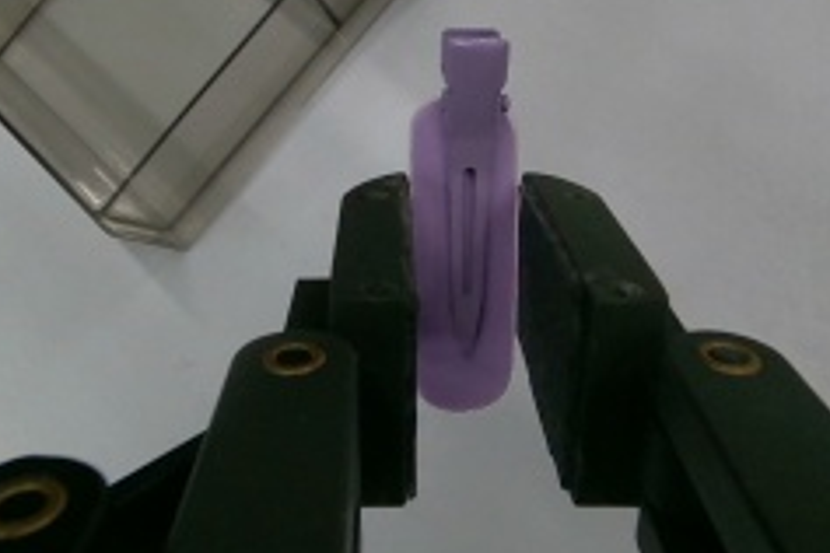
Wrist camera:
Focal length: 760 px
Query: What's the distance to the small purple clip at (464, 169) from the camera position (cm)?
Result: 9.0
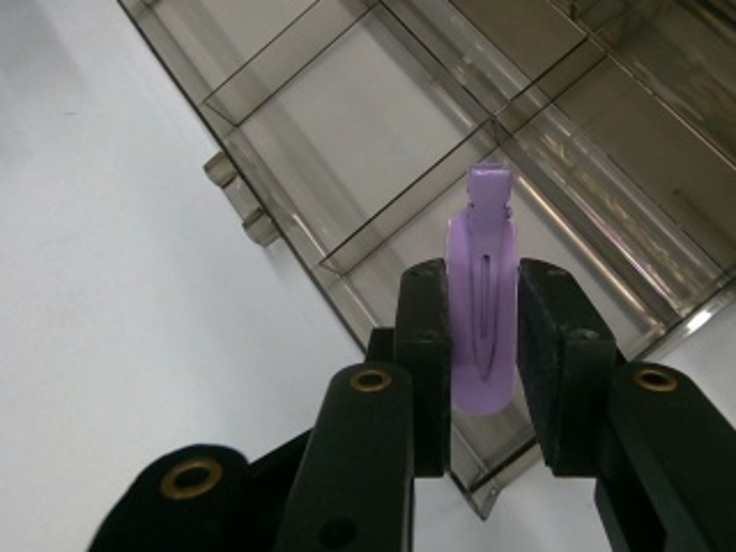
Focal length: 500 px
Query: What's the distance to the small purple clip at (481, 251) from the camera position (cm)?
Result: 8.9
